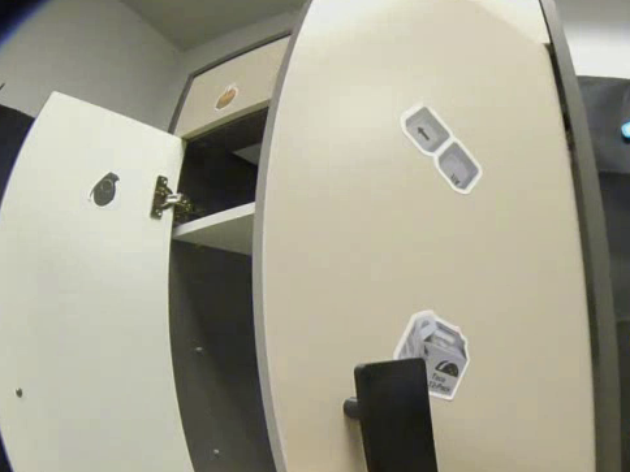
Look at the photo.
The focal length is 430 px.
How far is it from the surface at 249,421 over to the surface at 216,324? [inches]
It comes to 7.1in.
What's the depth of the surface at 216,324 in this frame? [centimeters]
60.7cm or so.
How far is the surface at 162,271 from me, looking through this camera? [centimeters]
Looks like 52.7cm.
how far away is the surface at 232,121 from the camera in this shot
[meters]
I'd say 0.555m.
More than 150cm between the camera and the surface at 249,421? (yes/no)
no
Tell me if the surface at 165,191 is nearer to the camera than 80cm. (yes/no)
yes
